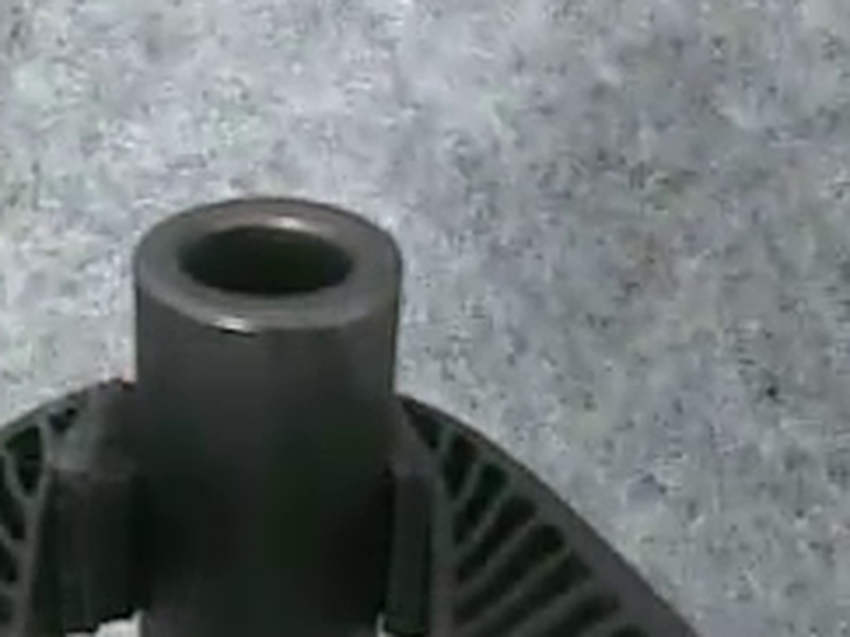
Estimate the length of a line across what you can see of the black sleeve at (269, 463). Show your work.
Physical span: about 1.9 cm
Opposite edges: (134, 463), (390, 463)
Apparent span = 390 - 134 = 256 px
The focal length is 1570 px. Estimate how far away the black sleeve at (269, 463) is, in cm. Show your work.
Distance = focal length * physical span / apparent span = 1570 * 1.9 / 256 = 11.7 cm
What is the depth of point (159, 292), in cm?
11.3
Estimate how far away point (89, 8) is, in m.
0.237
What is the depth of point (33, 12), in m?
0.238
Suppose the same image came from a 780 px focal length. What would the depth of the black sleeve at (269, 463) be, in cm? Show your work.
Distance = focal length * physical span / apparent span = 780 * 1.9 / 256 = 5.8 cm
